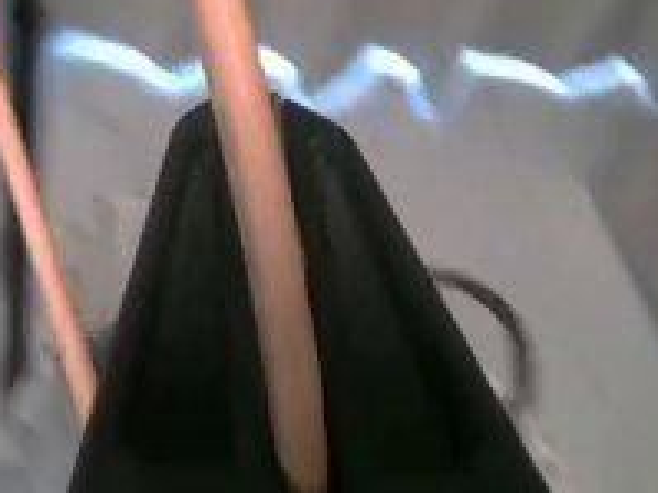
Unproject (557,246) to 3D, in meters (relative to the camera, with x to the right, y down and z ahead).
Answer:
(0.311, -0.003, 1.574)

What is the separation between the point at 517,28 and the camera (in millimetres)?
1620

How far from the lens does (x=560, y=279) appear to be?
153.7 cm

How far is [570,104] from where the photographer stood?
5.686 feet

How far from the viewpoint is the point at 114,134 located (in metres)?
1.471

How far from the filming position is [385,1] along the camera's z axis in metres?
1.494

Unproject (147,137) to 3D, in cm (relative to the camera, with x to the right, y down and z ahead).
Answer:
(-25.7, -15.3, 147.6)

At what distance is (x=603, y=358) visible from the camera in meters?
1.476

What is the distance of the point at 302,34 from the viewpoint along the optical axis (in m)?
1.528

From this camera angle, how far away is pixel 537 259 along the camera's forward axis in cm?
154.5

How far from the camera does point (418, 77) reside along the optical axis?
5.419 ft

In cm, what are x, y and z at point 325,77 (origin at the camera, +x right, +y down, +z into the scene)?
(-1.0, -24.9, 158.5)
